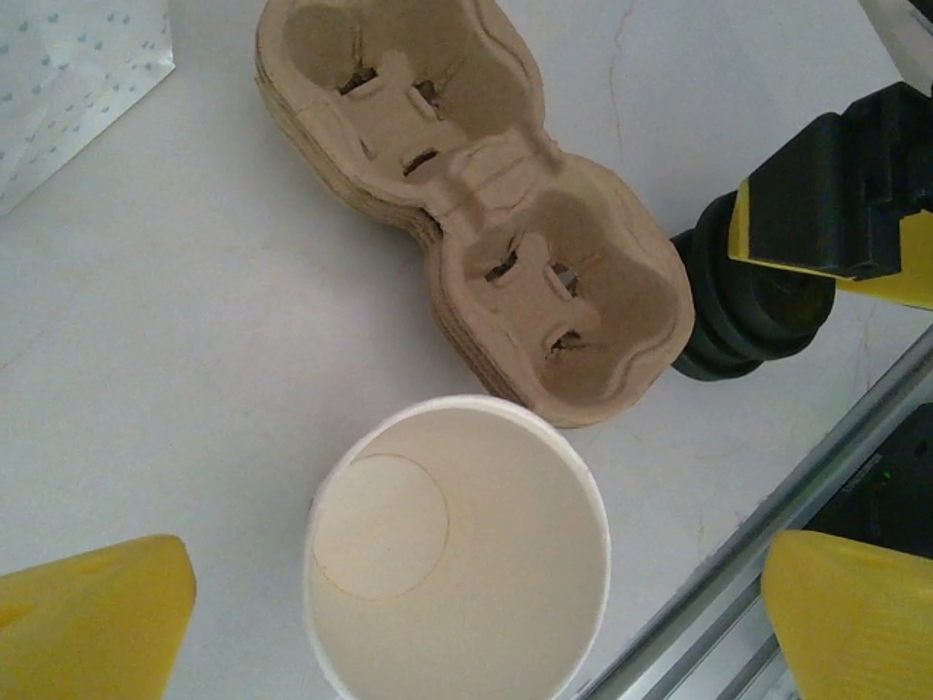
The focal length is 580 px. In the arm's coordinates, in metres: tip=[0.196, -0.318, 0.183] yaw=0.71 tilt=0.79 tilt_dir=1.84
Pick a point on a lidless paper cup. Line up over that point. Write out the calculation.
Lidless paper cup: pixel (461, 560)
Going straight down, the gripper lands at: (323, 522)
Gap right in the image ≈ 0.055 m
Gap up in the image ≈ -0.016 m
Image right, in the arm's axes = (cos(yaw), sin(yaw)) = (cos(0.71), sin(0.71)) = (0.758, 0.652)
Image up, in the arm's axes = (-sin(yaw), cos(yaw)) = (-0.652, 0.758)
Move = gap right · image right + gap up · image up = 0.055 · (0.758, 0.652) + (-0.016) · (-0.652, 0.758) = (0.052, 0.024) m
Goal = tip + move = (0.196, -0.318) + (0.052, 0.024) = (0.248, -0.294) m
Length of the move = √(0.052² + 0.024²) = 0.057 m
Lined up before moving (within 0.02 m)? 0.057 ≥ 0.02, so no
